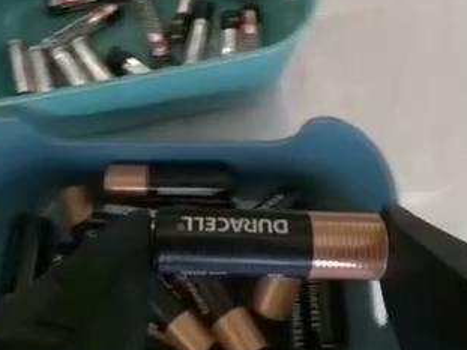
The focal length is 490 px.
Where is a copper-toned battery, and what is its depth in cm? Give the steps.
Position in the image: (213, 242)
Opposite edges: (269, 275), (272, 210)
Span in pixels = √((272 − 269)² + (275 − 210)²) = 65 px
Actual span ≈ 1.3 cm
Distance = focal length × actual span ÷ span in pixels = 490 × 1.3 ÷ 65 = 9.8 cm
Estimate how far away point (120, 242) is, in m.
0.085
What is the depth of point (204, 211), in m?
0.103
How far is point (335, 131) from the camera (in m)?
0.170
